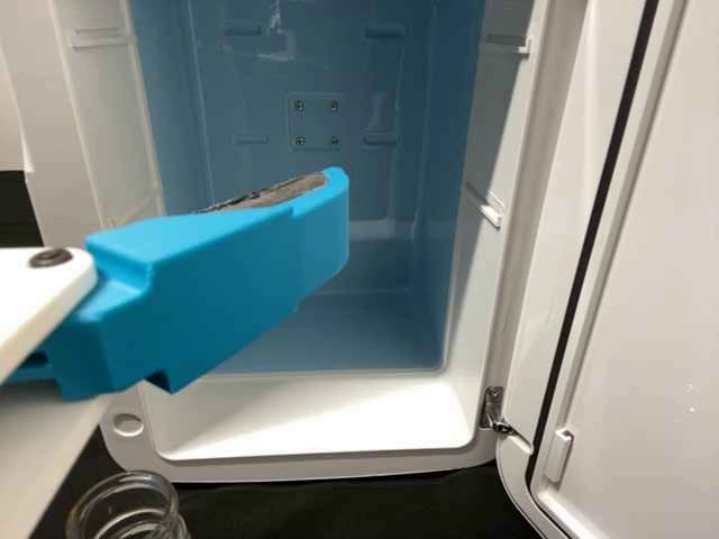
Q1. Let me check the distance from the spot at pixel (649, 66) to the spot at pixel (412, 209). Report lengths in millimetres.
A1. Somewhere around 291 millimeters.

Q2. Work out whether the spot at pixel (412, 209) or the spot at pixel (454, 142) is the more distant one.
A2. Farther: the spot at pixel (412, 209)

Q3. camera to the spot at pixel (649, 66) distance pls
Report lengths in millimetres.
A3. The camera is 195 millimeters from the spot at pixel (649, 66).

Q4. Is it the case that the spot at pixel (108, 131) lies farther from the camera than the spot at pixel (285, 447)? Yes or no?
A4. no

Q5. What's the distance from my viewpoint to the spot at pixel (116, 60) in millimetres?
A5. Its depth is about 264 millimeters.

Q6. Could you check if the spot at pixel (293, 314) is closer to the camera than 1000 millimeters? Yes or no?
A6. yes

